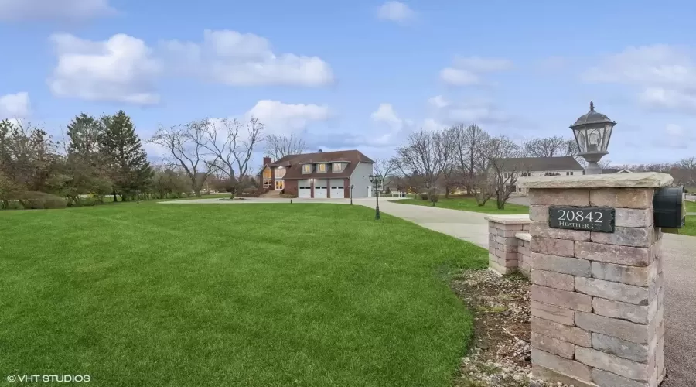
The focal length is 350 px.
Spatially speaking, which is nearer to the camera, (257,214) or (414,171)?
(257,214)

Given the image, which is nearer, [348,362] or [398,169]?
[348,362]

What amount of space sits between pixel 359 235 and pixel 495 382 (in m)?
6.74

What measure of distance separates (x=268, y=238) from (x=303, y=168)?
33.7 meters

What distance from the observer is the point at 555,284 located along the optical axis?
270 centimetres

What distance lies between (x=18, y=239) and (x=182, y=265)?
19.7 feet

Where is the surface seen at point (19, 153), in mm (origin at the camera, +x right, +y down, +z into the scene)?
(-22044, -2674, 23812)

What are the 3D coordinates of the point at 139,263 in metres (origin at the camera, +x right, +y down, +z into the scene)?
(-3.89, 1.31, 6.62)

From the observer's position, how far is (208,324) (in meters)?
3.95

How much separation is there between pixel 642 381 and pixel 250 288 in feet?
14.4

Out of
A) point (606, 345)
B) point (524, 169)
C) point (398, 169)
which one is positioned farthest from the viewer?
point (398, 169)

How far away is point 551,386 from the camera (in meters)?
2.70

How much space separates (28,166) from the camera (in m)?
23.4

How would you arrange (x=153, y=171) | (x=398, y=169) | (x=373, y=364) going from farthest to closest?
1. (x=398, y=169)
2. (x=153, y=171)
3. (x=373, y=364)

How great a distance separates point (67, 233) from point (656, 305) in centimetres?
1229

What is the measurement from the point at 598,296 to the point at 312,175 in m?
39.5

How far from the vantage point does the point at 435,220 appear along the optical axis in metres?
14.4

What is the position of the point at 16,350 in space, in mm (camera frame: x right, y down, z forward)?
(-3214, 1519, 3439)

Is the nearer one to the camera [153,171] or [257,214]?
[257,214]

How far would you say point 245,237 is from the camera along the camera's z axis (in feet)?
31.1

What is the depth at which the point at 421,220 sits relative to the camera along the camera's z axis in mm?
14430

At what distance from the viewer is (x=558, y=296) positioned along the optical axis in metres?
2.68

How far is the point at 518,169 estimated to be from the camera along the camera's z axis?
2642 cm
